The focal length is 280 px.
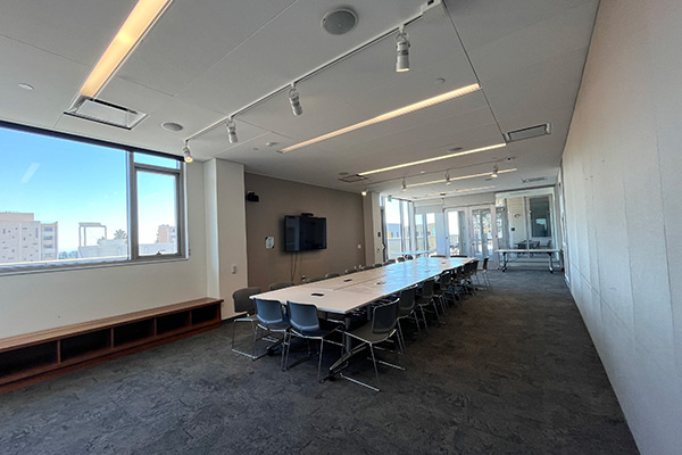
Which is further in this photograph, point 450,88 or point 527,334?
point 527,334

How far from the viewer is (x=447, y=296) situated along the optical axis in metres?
6.79

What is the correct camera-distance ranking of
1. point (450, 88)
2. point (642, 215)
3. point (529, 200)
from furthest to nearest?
1. point (529, 200)
2. point (450, 88)
3. point (642, 215)

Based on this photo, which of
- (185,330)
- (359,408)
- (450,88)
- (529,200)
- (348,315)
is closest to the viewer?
(359,408)

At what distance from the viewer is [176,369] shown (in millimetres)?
3436

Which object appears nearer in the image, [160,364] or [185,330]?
[160,364]

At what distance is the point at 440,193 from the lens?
37.0 feet

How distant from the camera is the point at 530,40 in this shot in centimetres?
226

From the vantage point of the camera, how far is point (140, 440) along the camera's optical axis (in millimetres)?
2180

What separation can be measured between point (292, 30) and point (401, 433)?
3.16 meters

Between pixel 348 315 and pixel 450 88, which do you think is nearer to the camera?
pixel 450 88

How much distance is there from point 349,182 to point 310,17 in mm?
5966

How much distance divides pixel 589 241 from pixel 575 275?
2.60 m

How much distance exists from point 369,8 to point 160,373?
4.27 metres

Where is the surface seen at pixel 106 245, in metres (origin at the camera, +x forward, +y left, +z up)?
(4.30, 3.65, -0.27)

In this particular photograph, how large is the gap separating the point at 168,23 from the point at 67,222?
3.62m

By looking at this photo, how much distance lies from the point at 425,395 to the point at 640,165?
238cm

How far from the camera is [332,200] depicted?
27.9 feet

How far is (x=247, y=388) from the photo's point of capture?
2.89 meters

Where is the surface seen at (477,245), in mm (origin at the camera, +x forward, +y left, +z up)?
(11625, -5759, -741)

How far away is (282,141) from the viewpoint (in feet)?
14.5

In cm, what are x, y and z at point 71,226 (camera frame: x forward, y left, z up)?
(397, 388, 1)

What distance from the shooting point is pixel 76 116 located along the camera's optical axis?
3.30 meters
